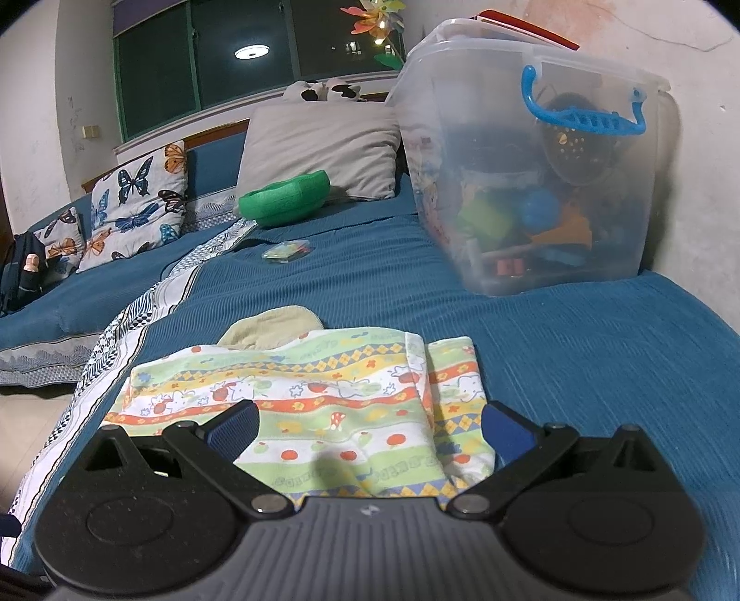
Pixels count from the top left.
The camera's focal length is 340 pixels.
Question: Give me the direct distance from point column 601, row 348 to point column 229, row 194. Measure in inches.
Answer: The vector from point column 601, row 348 to point column 229, row 194 has a length of 54.8 in.

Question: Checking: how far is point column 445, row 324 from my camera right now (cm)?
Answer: The depth of point column 445, row 324 is 30.3 cm.

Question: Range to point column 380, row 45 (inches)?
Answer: The depth of point column 380, row 45 is 45.0 in.

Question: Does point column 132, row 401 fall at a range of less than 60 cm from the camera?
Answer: Yep.

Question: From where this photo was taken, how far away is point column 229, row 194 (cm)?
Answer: The estimated depth of point column 229, row 194 from the camera is 126.4 cm.

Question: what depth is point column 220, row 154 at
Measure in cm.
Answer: From the lens, point column 220, row 154 is about 121.4 cm away.

